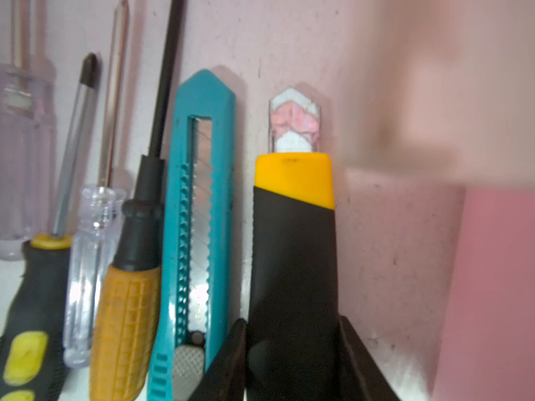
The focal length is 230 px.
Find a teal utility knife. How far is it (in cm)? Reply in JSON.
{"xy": [191, 329], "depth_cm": 9.5}
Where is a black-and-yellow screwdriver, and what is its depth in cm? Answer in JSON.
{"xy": [23, 377], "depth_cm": 9.0}
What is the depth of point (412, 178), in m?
0.091
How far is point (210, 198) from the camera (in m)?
0.089
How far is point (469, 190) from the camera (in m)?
0.089
